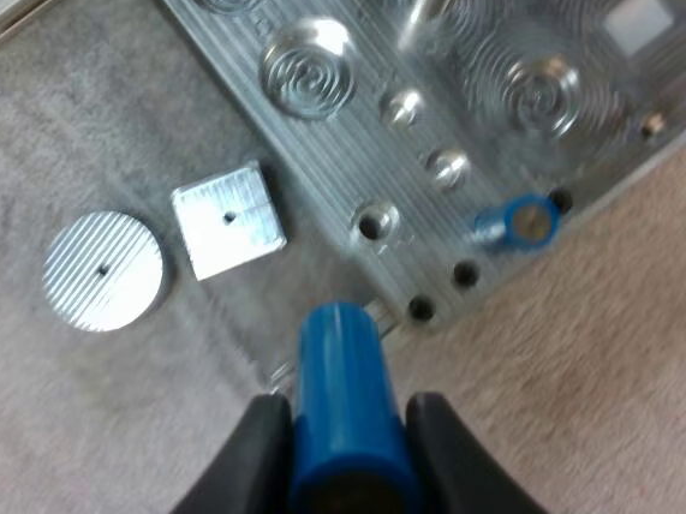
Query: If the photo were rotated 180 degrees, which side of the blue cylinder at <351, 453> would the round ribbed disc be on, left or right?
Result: right
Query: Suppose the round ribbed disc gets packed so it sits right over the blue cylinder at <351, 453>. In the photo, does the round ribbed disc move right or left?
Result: right
